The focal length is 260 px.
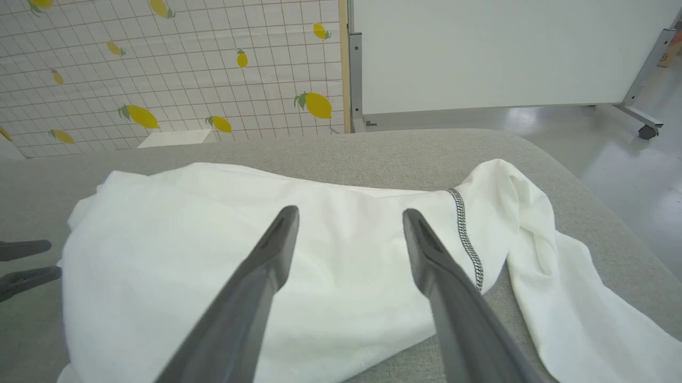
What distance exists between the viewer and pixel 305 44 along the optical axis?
28.48 inches

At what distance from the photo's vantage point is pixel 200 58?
0.741 m

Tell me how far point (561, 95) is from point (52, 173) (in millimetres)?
1492

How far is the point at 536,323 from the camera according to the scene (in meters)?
0.182

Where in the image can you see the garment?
(330, 250)

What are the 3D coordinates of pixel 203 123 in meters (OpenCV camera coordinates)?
(-0.465, -0.228, 0.877)

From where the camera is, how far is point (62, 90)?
783 millimetres

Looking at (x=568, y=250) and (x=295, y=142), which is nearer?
(x=568, y=250)

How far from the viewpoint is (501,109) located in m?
1.141

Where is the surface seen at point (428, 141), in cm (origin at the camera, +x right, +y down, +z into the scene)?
(12.5, -7.2, 37.5)

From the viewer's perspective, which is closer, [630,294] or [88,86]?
[630,294]

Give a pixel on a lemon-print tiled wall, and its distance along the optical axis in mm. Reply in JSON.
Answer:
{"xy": [160, 69], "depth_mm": 759}

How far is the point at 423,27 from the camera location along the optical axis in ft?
2.797

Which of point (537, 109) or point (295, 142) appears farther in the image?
point (537, 109)

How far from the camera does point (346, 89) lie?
31.89 inches

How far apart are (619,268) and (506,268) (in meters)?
0.105

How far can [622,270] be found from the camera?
21.9 centimetres

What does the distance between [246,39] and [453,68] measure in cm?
71.0

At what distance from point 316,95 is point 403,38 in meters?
0.364

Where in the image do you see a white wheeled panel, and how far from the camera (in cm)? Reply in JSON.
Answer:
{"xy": [506, 53], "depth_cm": 90.9}
